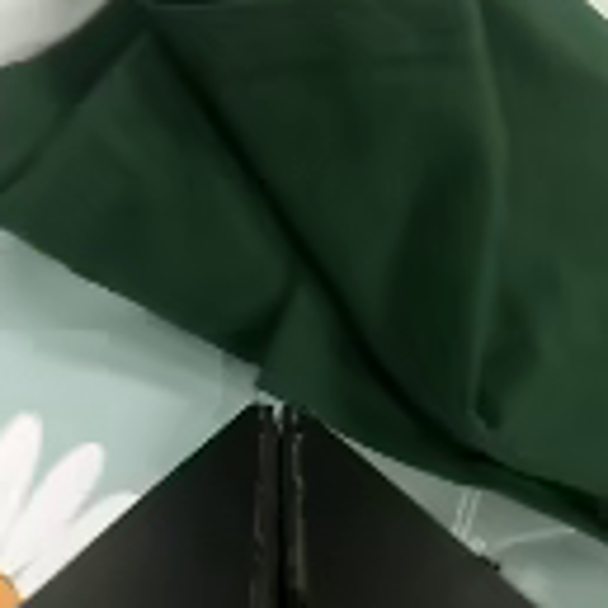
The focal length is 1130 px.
> Find the depth of point x=454, y=162.
(A) 34 cm
(B) 18 cm
(C) 64 cm
(D) 10 cm
A
> Point x=285, y=313 — depth?
(A) 3 cm
(B) 34 cm
(C) 7 cm
(D) 16 cm
B
> Estimate the camera's range to point x=346, y=275.
(A) 34 cm
(B) 67 cm
A
> camera to point x=172, y=233 distance pls
(A) 32 cm
(B) 49 cm
(C) 14 cm
(D) 22 cm
A
